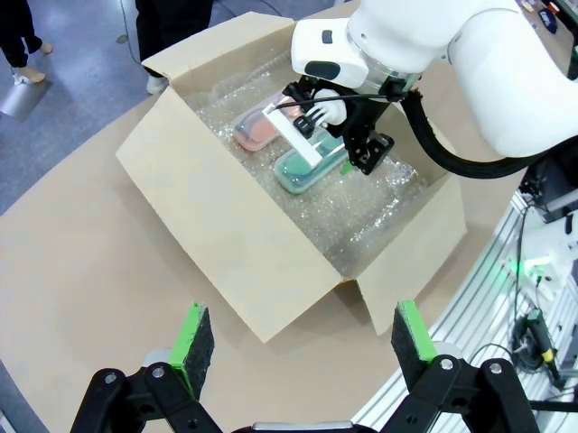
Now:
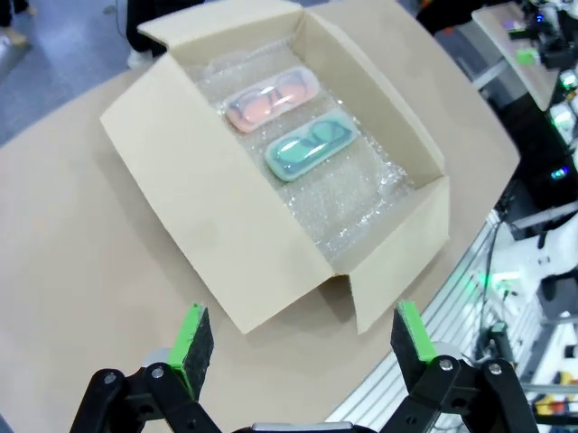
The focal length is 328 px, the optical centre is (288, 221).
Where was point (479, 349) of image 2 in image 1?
[515, 339]
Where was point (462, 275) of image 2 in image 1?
[493, 265]
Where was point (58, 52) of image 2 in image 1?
[78, 86]
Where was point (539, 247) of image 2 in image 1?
[567, 231]
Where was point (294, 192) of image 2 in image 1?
[305, 203]
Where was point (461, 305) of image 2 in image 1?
[494, 295]
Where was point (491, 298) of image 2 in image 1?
[525, 285]
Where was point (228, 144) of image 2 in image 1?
[232, 167]
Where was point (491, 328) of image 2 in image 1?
[527, 316]
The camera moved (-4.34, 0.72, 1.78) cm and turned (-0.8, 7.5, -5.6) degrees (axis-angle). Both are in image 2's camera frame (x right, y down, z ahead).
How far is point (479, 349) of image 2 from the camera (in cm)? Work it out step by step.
Same point in image 1: (515, 339)
Lens distortion: too large to triangulate
Depth ≈ 70.3 cm
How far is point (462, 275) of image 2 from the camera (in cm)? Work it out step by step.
Same point in image 1: (493, 265)
Lens distortion: too large to triangulate
Depth ≈ 75.0 cm
